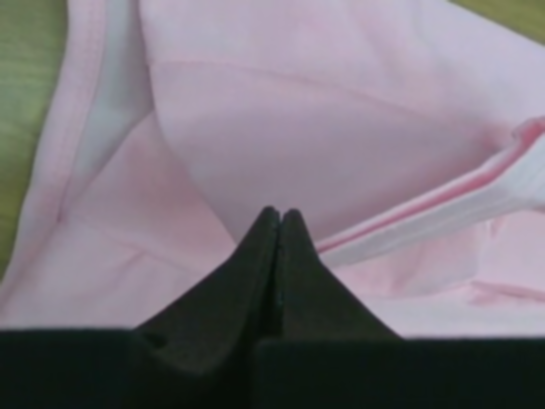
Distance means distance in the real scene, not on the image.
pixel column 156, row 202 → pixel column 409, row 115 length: 124 mm
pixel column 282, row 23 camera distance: 263 mm
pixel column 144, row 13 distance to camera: 243 mm
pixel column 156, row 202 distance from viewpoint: 254 mm
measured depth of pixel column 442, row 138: 300 mm
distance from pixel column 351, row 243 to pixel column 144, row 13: 128 mm
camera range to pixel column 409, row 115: 293 mm
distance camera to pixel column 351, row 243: 275 mm
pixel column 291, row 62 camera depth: 269 mm
